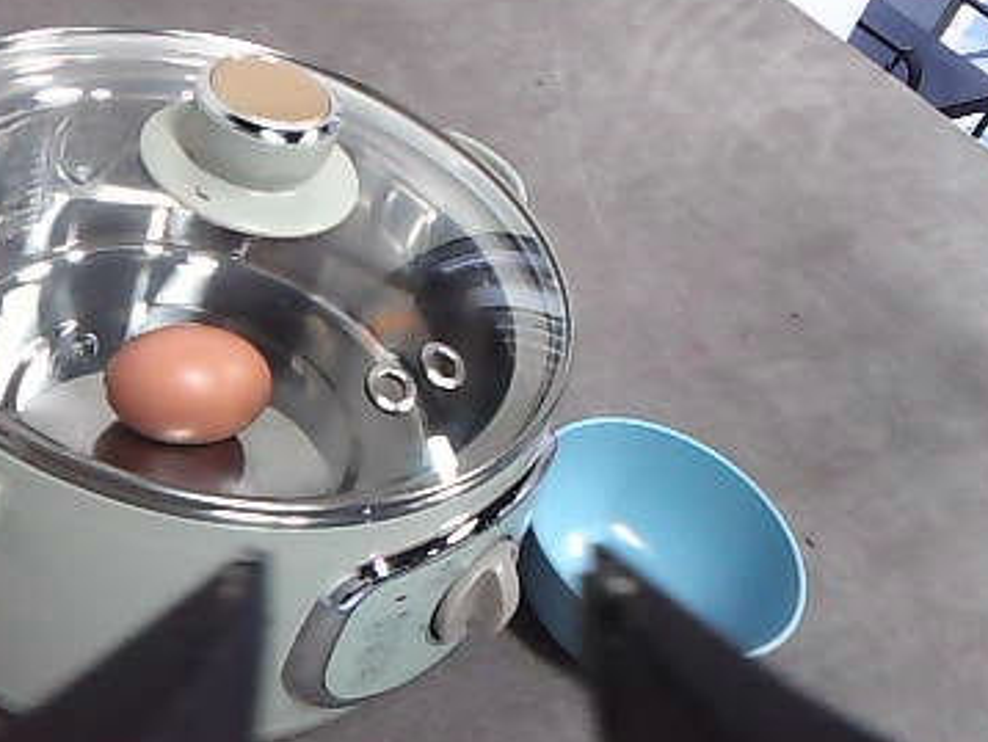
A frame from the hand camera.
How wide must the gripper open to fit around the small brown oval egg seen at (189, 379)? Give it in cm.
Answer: About 6.2 centimeters
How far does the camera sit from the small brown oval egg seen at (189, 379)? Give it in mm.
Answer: About 459 millimeters
